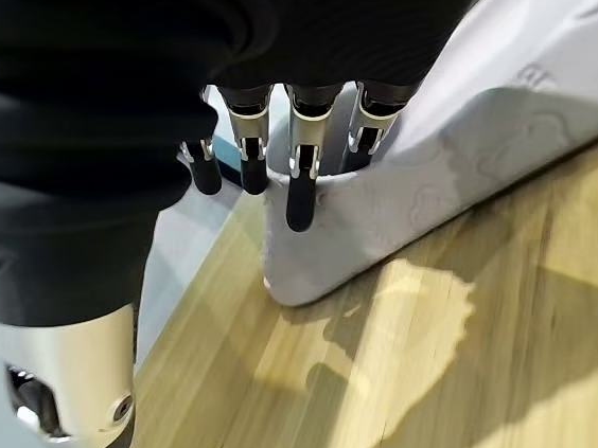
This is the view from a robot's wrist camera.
Estimate how far from the lens the spot at pixel (263, 117) is. No need to be exact. Tell me briefly.
Answer: 137 mm from the camera.
Taking depth into account, what's the distance between the spot at pixel (470, 407) and the spot at pixel (562, 39)? No need to be exact. Tell me briefly.
Answer: Around 126 mm.
Distance between the spot at pixel (145, 237) and the spot at pixel (71, 375) please
No need to be exact. Tell me briefly.
Answer: Best guess: 33 mm.
depth from camera for the spot at pixel (145, 237)
No need to be exact. Answer in a sentence.
Answer: I'd say 64 mm.
quick check: the spot at pixel (71, 375) or the spot at pixel (562, 39) closer to cam? Answer in a sentence.
Answer: The spot at pixel (71, 375) is nearer the lens.
How far from the camera would you say the spot at pixel (470, 407) is? No need to be exact. Tell me briefly.
Answer: Maybe 108 mm.
Distance from the spot at pixel (530, 197) to the spot at pixel (263, 117)? No need to be exact. Tell me briefly.
Answer: About 111 mm, straight-line.
Give the depth of the spot at pixel (511, 150) relative to the camera. No need to be exact. Tell me briefly.
Answer: Estimated at 140 mm.
